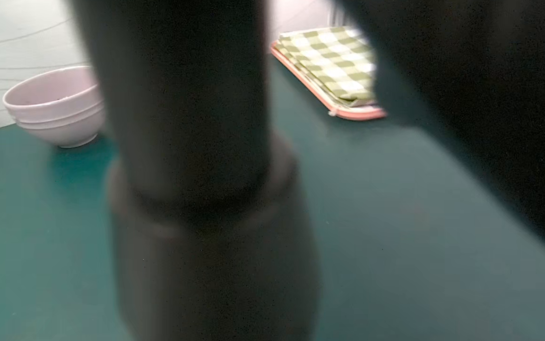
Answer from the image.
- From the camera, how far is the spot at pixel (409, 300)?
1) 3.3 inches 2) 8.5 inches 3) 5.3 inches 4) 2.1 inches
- 2
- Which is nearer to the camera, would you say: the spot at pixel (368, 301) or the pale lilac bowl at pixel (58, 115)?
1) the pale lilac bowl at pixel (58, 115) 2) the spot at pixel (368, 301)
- 2
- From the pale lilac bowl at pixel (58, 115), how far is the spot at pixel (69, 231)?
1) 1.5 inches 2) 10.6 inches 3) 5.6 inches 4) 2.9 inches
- 3
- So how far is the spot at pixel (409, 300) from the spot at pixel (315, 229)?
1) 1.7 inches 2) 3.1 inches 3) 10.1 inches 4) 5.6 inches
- 2
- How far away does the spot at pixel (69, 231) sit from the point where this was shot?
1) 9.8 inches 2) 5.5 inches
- 1
